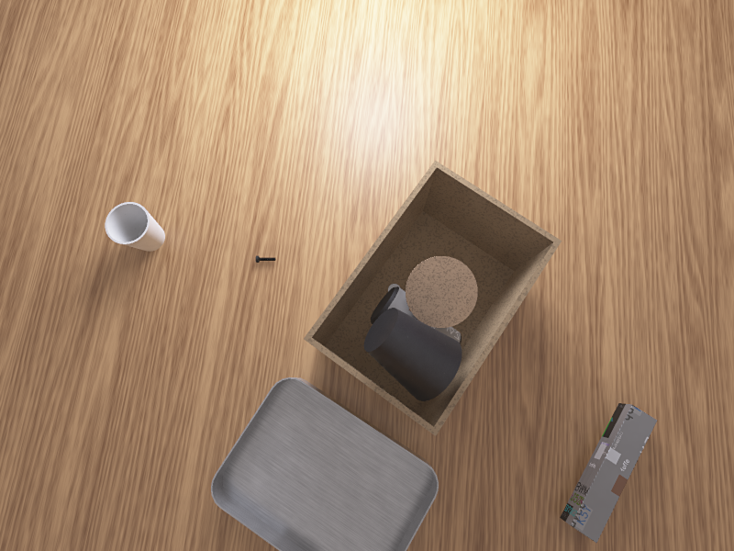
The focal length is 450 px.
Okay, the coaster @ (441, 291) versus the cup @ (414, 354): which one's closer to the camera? The cup.
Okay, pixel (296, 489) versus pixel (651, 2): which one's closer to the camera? Pixel (296, 489).
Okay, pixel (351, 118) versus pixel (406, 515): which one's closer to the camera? Pixel (406, 515).
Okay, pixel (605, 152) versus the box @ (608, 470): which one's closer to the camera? The box @ (608, 470).
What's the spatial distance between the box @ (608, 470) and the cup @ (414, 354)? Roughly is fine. 372 mm.
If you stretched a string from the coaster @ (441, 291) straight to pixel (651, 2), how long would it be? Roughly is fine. 758 mm.
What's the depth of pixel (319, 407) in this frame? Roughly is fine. 709 mm.
